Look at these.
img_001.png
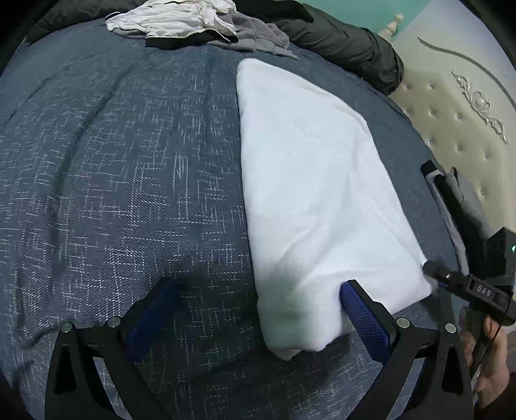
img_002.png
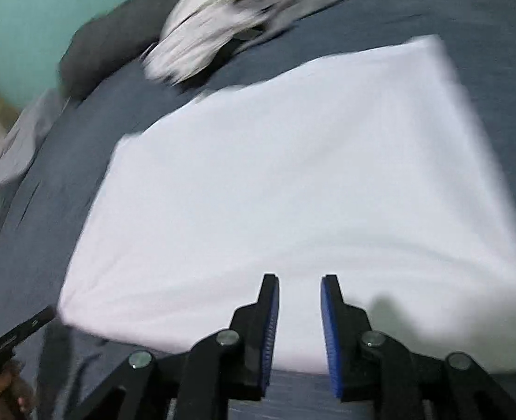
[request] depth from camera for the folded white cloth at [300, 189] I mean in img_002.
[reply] roughly 22.5 cm
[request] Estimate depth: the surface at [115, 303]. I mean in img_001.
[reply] roughly 8.6 cm
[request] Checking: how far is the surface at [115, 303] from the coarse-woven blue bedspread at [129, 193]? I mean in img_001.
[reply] roughly 7.0 cm
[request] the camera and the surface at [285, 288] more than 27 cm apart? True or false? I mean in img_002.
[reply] false
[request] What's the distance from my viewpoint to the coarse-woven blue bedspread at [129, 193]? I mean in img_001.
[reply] roughly 11.0 cm
